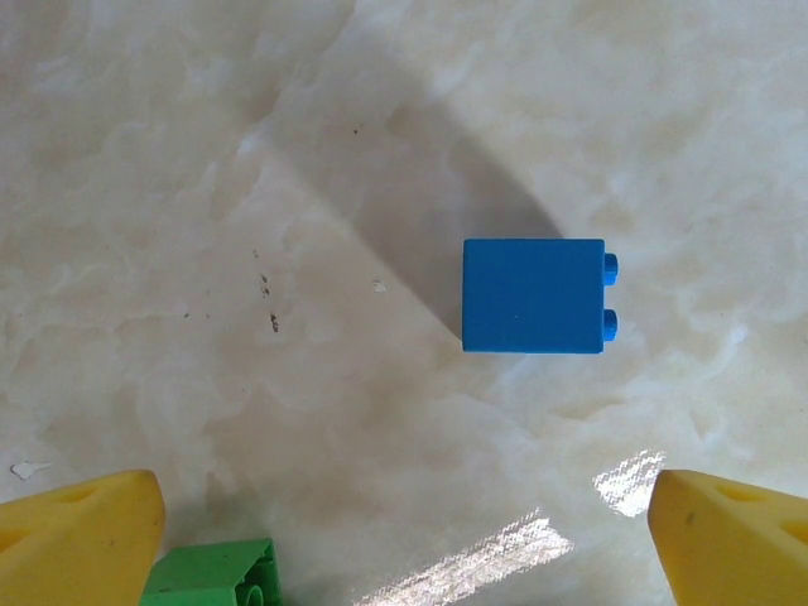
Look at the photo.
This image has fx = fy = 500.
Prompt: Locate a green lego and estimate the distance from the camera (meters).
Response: column 215, row 575, 0.157m

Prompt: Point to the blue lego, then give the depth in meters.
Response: column 530, row 297, 0.136m

